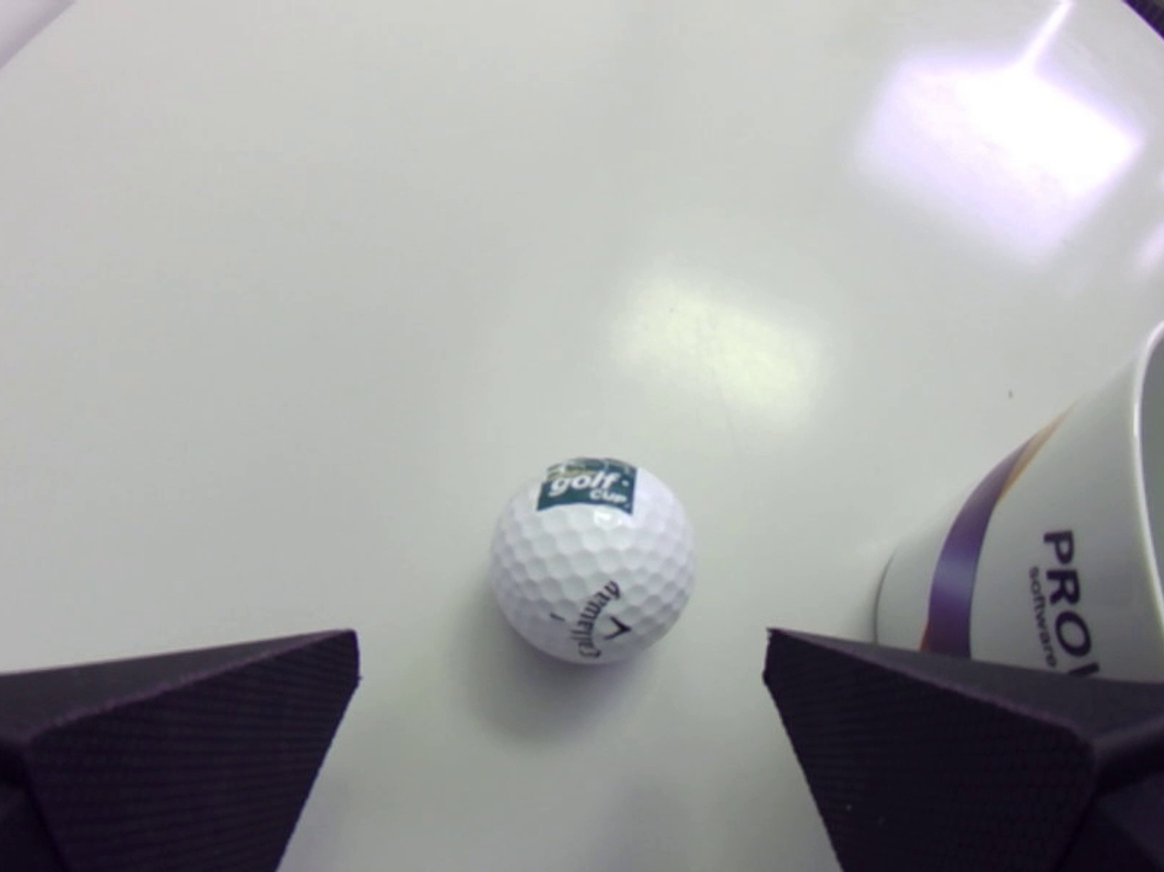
Q1. Give me the width of the white golf ball, please. Measure in inches. Return JSON.
A1. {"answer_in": 1.6}

Q2. Which one is closer up, the white golf ball or the cup? Return JSON.
A2. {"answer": "cup"}

